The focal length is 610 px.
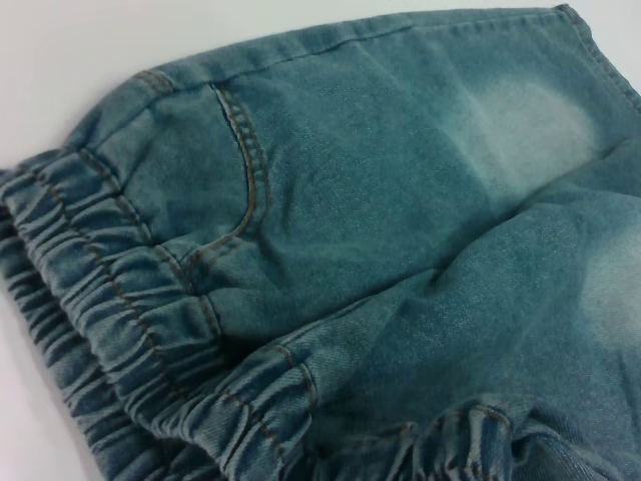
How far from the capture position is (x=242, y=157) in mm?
281

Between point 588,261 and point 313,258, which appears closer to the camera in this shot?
point 313,258

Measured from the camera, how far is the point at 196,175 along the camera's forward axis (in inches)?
10.40

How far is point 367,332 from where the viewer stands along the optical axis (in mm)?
251

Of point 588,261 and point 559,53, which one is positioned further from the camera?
point 559,53

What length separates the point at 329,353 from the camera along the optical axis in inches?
9.30

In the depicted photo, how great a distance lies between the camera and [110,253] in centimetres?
22.3

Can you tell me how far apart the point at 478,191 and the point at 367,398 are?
15.6 cm

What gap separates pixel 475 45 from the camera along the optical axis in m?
0.428

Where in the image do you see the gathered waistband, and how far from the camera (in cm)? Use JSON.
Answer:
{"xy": [121, 332], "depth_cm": 20.7}

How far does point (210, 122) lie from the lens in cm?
28.1

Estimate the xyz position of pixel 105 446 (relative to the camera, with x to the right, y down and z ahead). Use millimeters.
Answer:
(-68, 67, 203)

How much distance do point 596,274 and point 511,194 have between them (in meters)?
0.067

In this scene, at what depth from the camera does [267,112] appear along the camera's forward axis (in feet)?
0.990

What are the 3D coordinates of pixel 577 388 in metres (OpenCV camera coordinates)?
(0.129, 0.071, 0.302)

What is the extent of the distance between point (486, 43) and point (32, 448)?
38.2 centimetres

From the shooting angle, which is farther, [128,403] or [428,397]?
[428,397]

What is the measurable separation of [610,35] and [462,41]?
8.65 inches
